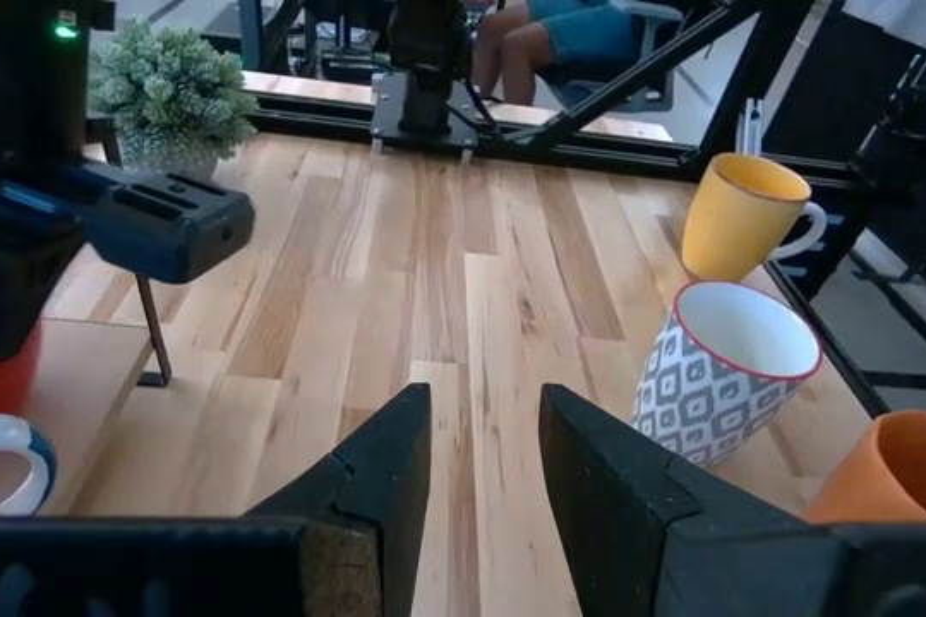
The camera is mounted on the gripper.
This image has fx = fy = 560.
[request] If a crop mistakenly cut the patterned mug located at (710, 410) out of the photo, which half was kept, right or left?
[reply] Left
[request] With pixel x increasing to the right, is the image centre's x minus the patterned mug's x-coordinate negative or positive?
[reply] Negative
